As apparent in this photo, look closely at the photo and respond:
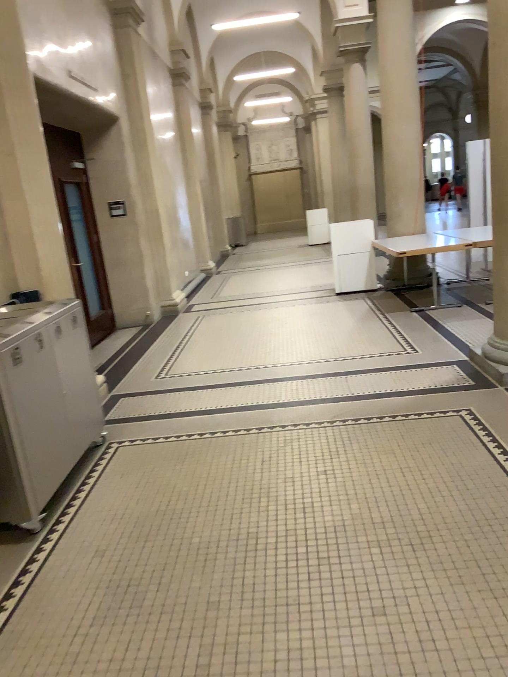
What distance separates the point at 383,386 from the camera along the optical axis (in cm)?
426

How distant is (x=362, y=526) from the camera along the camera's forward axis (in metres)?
2.56

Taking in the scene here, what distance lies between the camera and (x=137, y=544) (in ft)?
8.64

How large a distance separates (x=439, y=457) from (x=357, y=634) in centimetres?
135

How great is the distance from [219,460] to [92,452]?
91 cm

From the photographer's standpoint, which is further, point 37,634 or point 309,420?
point 309,420

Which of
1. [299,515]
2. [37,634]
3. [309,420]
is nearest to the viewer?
[37,634]

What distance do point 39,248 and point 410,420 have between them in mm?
2865

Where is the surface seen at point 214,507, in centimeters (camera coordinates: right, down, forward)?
(-20, 90, 287)

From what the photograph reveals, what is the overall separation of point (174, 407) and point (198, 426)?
47cm

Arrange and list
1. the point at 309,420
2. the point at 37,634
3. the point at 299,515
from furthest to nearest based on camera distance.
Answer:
the point at 309,420 > the point at 299,515 > the point at 37,634

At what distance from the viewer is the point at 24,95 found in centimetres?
398

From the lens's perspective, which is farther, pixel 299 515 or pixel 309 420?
pixel 309 420

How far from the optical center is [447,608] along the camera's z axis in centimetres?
201

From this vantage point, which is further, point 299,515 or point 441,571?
point 299,515

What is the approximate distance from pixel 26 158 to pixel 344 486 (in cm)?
309

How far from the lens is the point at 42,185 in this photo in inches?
161

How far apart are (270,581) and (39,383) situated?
5.08 ft

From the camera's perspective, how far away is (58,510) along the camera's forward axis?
301cm

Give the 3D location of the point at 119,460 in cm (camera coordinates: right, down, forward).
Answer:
(-84, 81, 356)

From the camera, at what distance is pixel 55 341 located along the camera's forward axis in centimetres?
323

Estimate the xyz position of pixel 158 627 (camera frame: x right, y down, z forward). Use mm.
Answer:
(-351, 1103, 2105)

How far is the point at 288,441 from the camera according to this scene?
354 cm
